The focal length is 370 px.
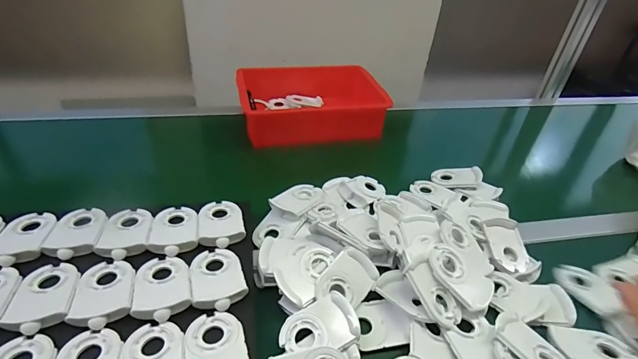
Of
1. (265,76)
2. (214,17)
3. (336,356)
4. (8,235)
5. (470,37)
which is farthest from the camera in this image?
(470,37)

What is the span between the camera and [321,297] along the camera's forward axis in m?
0.424

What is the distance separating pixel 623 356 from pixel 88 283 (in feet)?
1.926

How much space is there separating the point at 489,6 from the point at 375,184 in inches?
54.54

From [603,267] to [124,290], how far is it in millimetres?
630

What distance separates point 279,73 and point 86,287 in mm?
599

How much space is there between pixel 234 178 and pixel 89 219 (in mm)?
1010

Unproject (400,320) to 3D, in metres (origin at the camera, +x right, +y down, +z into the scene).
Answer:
(0.095, 0.164, 0.431)

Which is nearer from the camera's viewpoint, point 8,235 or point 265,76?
point 8,235

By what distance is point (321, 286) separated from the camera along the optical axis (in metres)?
0.430

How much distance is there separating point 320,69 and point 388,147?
2.618 feet

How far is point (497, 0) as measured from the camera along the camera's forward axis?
1587 millimetres

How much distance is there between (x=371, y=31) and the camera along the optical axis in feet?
5.436

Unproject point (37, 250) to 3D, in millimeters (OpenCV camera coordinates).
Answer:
(-329, 83, 432)

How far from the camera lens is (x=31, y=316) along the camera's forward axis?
1.197 feet

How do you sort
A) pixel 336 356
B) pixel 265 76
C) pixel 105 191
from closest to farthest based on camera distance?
pixel 336 356
pixel 265 76
pixel 105 191

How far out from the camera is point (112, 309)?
37.4cm

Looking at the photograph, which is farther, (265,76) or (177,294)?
(265,76)

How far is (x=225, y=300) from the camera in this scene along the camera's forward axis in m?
0.393

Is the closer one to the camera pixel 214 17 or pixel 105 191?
pixel 214 17

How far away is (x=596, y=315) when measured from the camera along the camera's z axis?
1.524 feet

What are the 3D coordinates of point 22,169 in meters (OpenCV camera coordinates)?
(-0.961, -0.034, 1.197)

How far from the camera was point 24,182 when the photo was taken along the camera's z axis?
1228 millimetres
